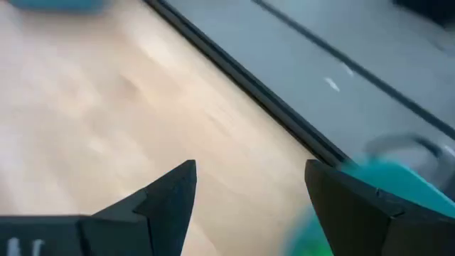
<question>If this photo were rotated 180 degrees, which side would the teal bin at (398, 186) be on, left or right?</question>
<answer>Left</answer>
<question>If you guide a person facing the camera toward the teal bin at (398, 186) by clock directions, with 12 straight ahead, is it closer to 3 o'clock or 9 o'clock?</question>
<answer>9 o'clock</answer>
